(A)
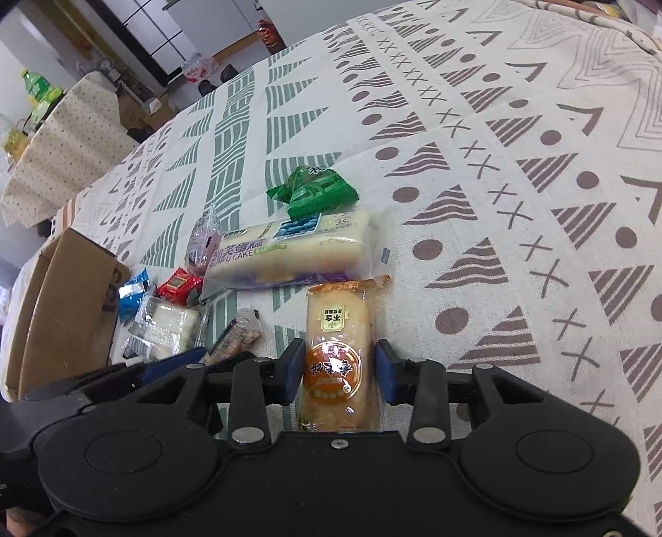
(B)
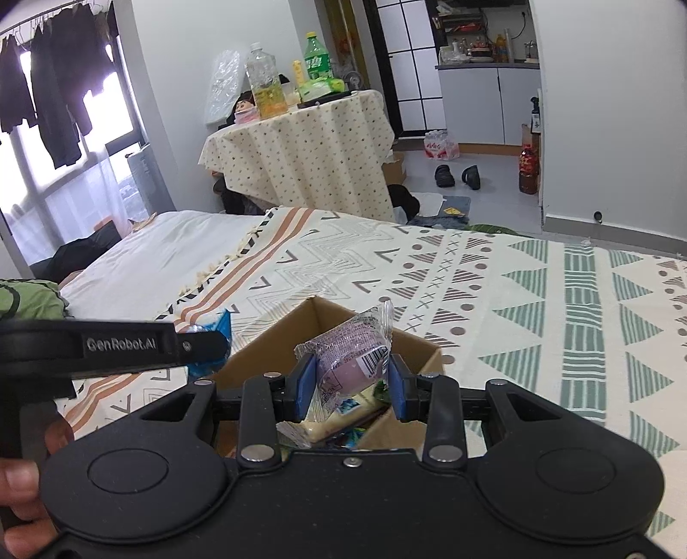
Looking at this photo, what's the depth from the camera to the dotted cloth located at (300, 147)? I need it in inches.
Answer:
30.8 inches
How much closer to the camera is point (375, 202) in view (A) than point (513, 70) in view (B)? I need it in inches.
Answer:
63.1 inches
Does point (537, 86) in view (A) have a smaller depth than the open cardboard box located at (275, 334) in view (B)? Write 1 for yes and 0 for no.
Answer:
1
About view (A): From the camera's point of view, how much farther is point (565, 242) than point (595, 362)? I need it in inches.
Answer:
1.3 inches
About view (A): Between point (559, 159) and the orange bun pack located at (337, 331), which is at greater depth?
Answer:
point (559, 159)
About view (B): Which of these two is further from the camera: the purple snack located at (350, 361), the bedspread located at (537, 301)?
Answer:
the bedspread
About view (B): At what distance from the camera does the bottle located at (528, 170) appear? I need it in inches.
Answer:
61.3 inches
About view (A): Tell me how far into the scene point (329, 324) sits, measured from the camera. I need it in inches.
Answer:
5.4 inches
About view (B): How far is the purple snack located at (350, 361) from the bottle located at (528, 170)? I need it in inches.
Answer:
73.8 inches
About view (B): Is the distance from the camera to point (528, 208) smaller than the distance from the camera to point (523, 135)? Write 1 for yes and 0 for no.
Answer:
1
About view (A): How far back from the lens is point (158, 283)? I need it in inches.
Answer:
10.7 inches
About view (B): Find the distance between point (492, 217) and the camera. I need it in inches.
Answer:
60.1 inches
